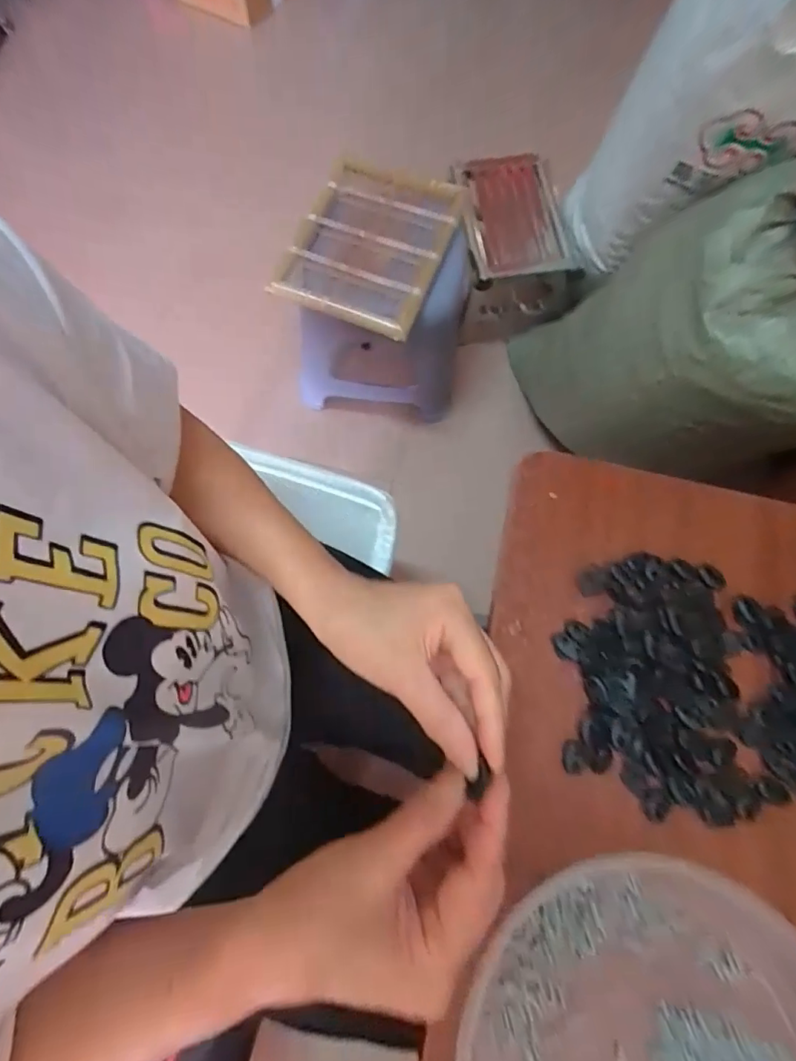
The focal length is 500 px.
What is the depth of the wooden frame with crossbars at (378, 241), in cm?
79.2
